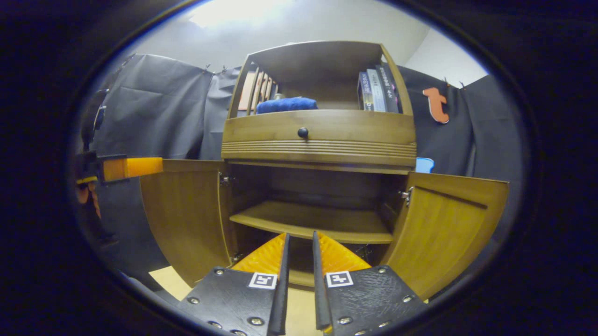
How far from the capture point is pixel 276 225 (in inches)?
16.86

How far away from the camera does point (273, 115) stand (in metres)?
0.38

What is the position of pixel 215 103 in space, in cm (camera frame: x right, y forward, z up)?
(-53.7, 75.9, 49.0)

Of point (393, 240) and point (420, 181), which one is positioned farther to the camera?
point (393, 240)

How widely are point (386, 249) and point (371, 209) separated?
0.28 meters

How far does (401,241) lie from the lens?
0.861ft

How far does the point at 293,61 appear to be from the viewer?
557 millimetres

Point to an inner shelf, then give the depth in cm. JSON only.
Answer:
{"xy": [313, 221], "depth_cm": 47.3}

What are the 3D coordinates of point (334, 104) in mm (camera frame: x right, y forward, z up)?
(181, 706, 400)

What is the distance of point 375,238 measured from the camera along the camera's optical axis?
13.74 inches

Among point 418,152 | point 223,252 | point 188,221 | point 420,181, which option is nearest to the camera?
point 420,181

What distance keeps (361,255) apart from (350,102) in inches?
35.56

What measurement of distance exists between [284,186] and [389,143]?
0.56m

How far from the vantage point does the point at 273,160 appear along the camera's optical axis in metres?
0.37

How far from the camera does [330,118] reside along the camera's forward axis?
1.097 ft

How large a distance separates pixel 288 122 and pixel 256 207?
0.39m

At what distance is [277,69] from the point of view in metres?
0.63

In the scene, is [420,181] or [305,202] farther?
[305,202]
